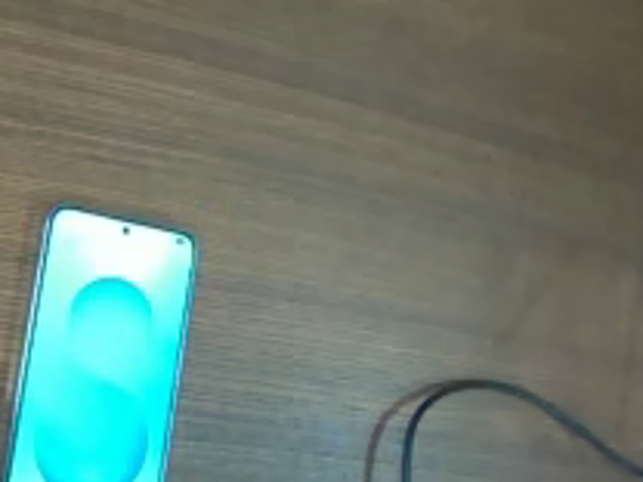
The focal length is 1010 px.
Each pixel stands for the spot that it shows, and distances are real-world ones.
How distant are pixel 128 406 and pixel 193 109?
0.14 metres

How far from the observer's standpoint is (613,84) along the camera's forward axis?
2.017 ft

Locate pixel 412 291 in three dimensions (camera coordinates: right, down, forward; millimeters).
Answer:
(42, 26, 520)

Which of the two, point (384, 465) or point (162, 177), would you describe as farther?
point (384, 465)

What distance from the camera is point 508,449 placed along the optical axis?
0.55m

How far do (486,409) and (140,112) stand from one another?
24.0 centimetres

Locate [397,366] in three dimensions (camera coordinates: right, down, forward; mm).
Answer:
(35, 62, 512)

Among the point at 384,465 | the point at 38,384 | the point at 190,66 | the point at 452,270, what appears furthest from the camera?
the point at 452,270

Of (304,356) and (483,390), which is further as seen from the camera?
(483,390)

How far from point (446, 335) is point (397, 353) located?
0.03 m

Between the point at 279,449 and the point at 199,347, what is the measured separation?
0.208ft

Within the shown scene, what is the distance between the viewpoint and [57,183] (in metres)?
0.41

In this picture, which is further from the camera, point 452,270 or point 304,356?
point 452,270

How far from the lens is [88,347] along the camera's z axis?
1.338 feet

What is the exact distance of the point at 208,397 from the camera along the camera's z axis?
1.472 ft

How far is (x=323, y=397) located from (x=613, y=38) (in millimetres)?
281

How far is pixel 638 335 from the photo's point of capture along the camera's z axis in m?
0.61

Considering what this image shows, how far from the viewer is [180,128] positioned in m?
0.45

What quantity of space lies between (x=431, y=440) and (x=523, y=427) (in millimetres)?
62

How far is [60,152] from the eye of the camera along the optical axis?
0.42 meters

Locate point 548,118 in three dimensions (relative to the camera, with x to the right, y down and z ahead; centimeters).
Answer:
(11.8, -6.6, 58.4)

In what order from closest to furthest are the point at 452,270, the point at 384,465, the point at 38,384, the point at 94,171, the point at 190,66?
the point at 38,384
the point at 94,171
the point at 190,66
the point at 384,465
the point at 452,270

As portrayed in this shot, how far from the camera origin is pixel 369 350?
502mm
